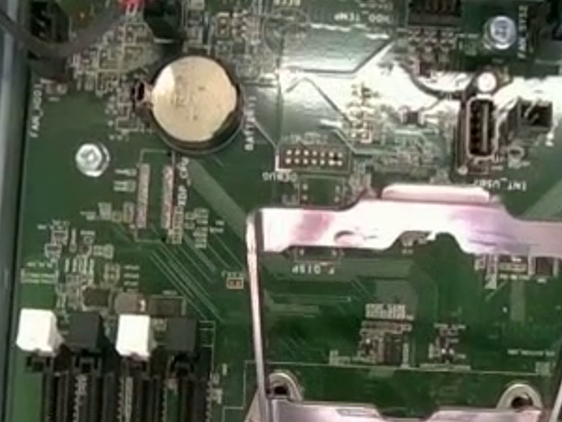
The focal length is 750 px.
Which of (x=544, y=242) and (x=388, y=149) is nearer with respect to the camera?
(x=544, y=242)

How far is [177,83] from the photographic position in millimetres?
175

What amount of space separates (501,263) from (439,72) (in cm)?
4.8

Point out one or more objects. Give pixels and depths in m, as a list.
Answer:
- cpu cover (420, 222): 0.121 m
- round coin battery (192, 104): 0.174 m
- green motherboard (383, 70): 0.178 m

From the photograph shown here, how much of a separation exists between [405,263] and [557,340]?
4.0cm

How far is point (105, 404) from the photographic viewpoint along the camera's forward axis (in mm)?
168

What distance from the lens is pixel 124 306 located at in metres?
0.174

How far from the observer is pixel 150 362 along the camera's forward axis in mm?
168

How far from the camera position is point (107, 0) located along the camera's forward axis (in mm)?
186

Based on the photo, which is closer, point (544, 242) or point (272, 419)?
point (544, 242)

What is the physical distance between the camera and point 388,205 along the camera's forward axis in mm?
118

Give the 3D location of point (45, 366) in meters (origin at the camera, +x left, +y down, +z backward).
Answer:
(0.050, 0.034, -0.163)

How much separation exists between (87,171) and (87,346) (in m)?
0.043

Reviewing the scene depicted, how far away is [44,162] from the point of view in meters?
0.181

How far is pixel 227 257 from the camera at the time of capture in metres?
0.175

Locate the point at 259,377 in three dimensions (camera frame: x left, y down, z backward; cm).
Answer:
(0.4, 3.5, -15.5)

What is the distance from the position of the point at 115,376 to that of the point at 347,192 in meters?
0.067
